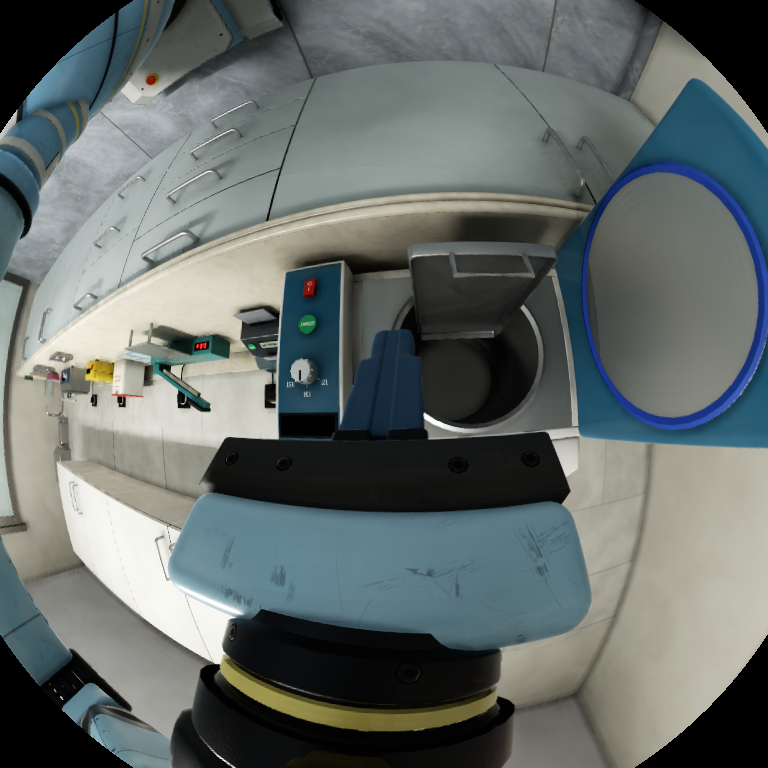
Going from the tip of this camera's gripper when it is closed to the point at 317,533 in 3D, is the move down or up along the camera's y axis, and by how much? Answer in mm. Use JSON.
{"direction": "down", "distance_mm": 48}

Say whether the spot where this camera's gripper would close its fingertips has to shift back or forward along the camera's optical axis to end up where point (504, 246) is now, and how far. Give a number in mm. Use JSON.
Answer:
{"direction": "forward", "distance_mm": 64}

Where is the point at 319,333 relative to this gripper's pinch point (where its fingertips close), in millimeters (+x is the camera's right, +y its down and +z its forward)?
(-94, -50, 209)

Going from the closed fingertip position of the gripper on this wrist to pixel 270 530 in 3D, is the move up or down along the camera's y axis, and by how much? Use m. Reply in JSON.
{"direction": "down", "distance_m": 0.049}

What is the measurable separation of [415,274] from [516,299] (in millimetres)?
160

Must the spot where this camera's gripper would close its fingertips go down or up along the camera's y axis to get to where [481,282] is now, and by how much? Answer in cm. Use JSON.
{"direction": "up", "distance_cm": 10.4}

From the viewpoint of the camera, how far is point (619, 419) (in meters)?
0.209

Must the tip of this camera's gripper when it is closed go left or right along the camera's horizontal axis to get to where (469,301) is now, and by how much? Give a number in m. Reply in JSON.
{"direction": "right", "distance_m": 0.112}

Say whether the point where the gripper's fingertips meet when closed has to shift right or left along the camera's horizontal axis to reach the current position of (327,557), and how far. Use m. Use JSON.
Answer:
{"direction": "left", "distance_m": 0.018}

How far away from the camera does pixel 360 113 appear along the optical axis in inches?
15.14

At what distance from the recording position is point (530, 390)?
1.160ft

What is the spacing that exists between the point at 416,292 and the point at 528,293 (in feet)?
0.470

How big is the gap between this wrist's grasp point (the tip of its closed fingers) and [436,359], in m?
0.562

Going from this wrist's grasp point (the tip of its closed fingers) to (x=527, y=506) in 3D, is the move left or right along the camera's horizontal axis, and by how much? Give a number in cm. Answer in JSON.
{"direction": "right", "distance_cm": 2.3}

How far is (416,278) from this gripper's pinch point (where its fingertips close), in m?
0.178

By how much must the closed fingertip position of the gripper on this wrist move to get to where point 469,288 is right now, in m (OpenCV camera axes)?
(0.100, -0.101, 0.166)

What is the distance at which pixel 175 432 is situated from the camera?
3.178ft

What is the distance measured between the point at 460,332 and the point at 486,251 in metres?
0.286

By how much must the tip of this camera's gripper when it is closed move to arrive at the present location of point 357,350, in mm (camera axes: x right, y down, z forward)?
(-45, -31, 246)

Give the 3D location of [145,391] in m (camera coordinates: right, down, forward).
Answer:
(-1.207, 0.038, 1.033)
